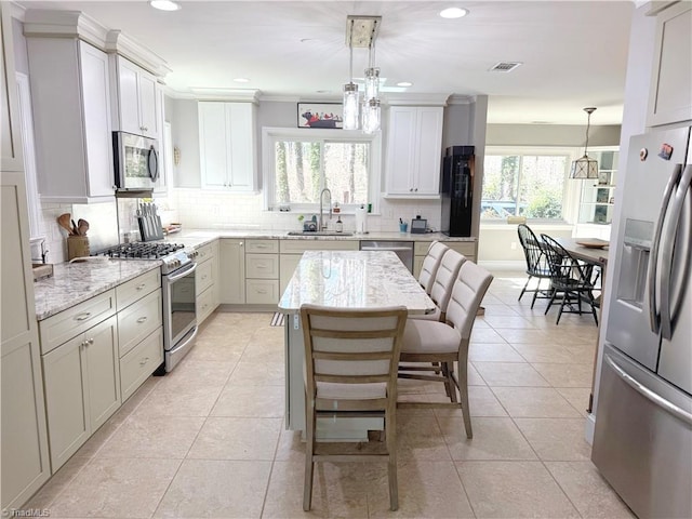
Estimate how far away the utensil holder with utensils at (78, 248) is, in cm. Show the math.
Endpoints: (71, 235), (71, 260)
Actual size ≈ 18.4 cm
Apparent size = 260 - 235 = 25 px
Focal length ≈ 440 px
Depth = focal length × actual size / apparent size = 440 × 18.4 / 25 = 323.8 cm
